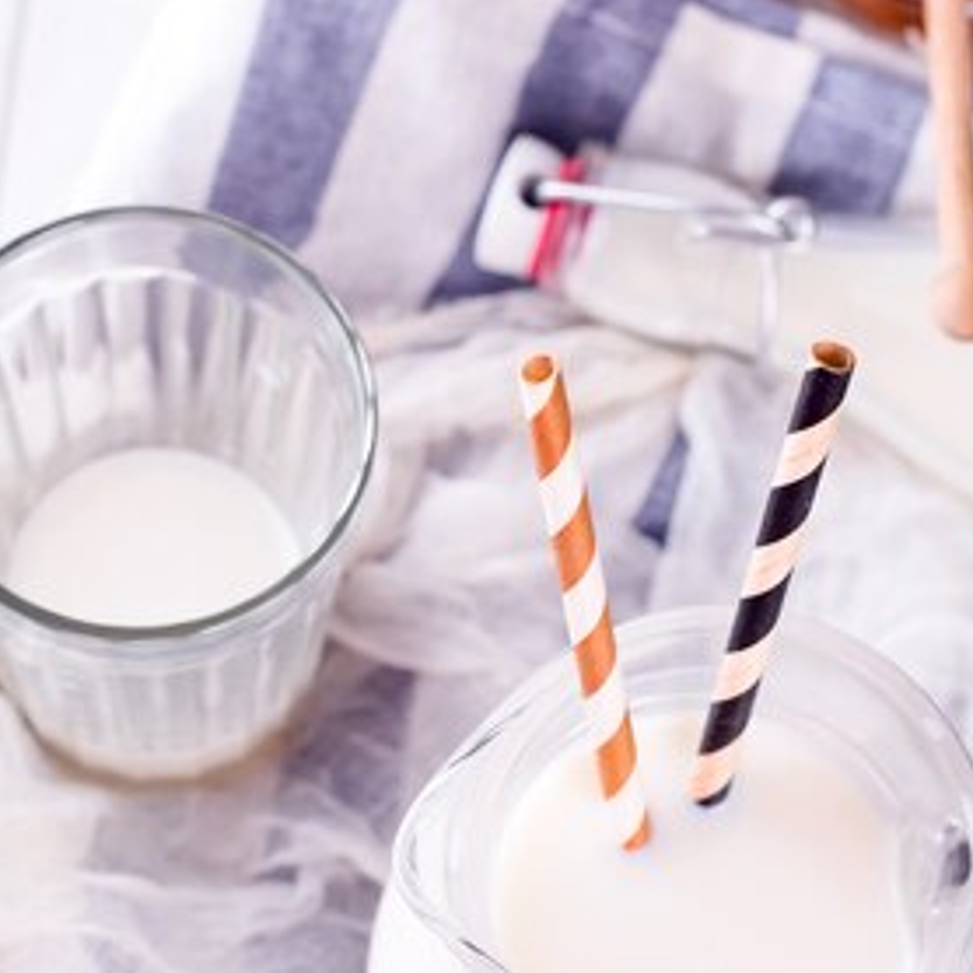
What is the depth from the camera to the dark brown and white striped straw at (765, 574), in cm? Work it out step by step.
Edges: (837, 342), (704, 807)
True size across the line of sight: about 10.3 cm
Size in the image = sqrt((837 - 704)^2 + (807 - 342)^2) = 484 px
Focal length: about 3200 px
Distance = focal length * true size / size in the image = 3200 * 10.3 / 484 = 68.1 cm
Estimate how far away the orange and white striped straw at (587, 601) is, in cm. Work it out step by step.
Edges: (537, 353), (633, 849)
True size across the line of sight: about 11.0 cm
Size in the image = sqrt((633 - 537)^2 + (849 - 353)^2) = 505 px
Distance = focal length * true size / size in the image = 3200 * 11.0 / 505 = 69.7 cm
